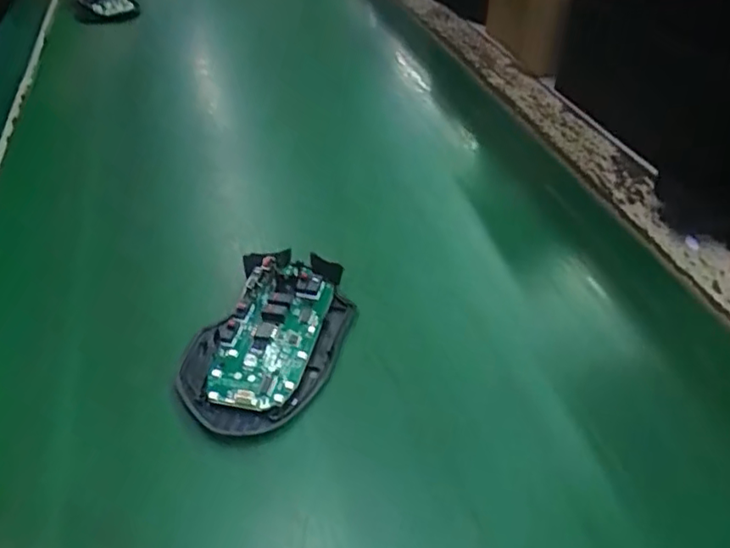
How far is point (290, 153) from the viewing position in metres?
1.49

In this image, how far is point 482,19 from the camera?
2.737ft

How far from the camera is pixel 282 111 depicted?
57.24 inches

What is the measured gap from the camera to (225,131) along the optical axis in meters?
1.61

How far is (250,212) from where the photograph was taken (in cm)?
162.1

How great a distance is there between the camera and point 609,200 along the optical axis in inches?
16.89

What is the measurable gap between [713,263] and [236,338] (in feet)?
0.92

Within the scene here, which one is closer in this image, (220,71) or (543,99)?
(543,99)

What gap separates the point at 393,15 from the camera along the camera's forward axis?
3.003 ft

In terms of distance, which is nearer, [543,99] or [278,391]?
[278,391]

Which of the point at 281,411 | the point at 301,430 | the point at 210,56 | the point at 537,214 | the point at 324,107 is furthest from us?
the point at 210,56

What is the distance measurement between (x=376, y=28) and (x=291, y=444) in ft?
2.22

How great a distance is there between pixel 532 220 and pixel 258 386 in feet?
0.96

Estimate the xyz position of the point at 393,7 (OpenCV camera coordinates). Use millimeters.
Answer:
(43, -403, 916)

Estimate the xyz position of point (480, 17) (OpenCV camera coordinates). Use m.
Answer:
(0.158, -0.352, 0.832)

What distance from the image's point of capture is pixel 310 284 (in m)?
0.34

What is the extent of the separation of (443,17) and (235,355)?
724 mm

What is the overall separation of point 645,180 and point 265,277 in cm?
28.0

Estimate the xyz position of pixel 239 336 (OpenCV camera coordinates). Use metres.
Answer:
(-0.066, 0.033, 0.317)

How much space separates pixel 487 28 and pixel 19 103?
22.87 inches

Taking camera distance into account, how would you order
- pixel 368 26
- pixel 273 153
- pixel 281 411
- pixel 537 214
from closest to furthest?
pixel 281 411 < pixel 537 214 < pixel 368 26 < pixel 273 153

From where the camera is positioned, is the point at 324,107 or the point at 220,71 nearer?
the point at 324,107

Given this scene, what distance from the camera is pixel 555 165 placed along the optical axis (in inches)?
18.59
